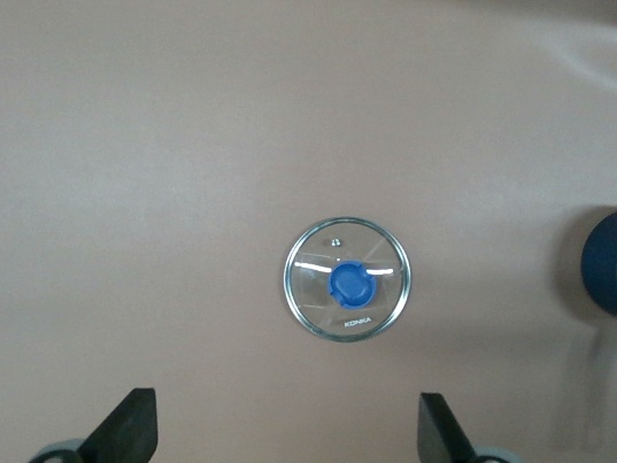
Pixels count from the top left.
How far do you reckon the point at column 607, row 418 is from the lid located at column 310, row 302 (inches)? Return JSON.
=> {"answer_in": 18.3}
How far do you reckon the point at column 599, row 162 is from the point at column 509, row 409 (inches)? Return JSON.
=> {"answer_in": 14.7}
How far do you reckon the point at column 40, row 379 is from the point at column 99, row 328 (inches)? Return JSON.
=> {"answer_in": 4.3}
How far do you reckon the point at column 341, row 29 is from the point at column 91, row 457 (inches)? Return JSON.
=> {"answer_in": 24.0}
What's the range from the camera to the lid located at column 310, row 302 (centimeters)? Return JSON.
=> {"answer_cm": 61.6}
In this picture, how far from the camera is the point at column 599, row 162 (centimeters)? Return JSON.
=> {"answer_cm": 62.1}
